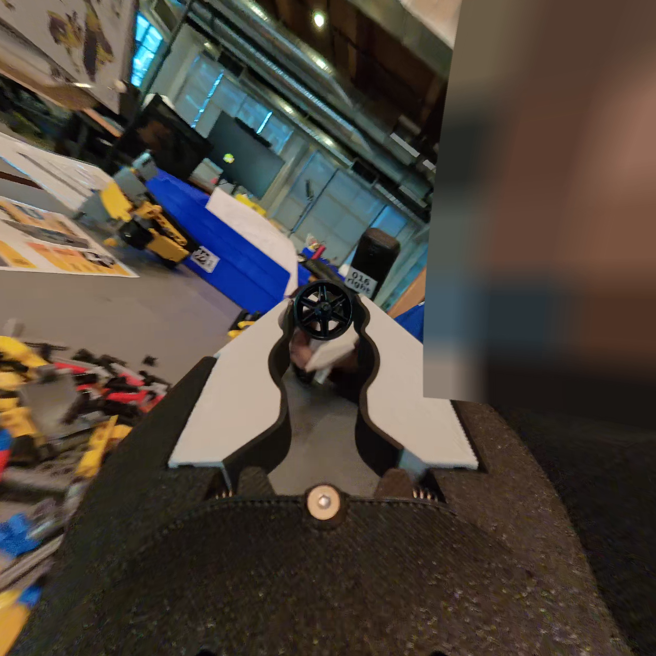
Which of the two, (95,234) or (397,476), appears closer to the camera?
(397,476)

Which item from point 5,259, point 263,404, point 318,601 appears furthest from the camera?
point 5,259

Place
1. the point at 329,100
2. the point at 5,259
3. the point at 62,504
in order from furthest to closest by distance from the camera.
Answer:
the point at 329,100, the point at 5,259, the point at 62,504

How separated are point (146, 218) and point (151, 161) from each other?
9.0 cm

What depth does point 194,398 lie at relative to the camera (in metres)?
0.078

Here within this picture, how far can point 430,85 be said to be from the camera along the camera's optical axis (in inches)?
124.05

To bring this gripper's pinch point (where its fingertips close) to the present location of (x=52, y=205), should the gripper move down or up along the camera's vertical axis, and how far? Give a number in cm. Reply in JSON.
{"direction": "up", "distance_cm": 13.9}

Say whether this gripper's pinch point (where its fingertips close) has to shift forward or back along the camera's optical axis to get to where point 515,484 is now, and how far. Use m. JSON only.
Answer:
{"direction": "back", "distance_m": 0.094}

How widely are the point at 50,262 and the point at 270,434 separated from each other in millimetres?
319

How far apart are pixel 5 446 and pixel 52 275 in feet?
0.600

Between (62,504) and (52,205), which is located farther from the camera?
(52,205)

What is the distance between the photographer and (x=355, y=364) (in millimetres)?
398

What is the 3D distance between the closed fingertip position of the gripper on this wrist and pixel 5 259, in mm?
275

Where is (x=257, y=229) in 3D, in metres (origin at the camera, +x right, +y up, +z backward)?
(-0.167, 0.231, -0.647)

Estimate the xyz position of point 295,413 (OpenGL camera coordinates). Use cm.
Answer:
(-3.7, -9.7, -31.4)

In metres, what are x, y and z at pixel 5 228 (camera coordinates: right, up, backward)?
(-0.293, 0.091, -0.250)

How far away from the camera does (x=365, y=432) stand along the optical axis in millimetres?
74

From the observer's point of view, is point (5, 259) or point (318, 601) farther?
point (5, 259)

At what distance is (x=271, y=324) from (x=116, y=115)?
2.534m

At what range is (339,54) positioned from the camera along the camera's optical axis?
385.1 cm

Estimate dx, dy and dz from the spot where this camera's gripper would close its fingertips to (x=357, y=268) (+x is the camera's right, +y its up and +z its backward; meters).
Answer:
(0.035, 0.056, -0.172)

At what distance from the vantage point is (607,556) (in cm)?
15.7

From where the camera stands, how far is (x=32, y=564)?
0.103 m

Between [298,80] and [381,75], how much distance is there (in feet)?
5.592

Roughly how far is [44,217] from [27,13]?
182mm

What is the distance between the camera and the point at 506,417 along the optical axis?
264 millimetres

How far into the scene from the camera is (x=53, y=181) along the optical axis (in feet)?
1.315
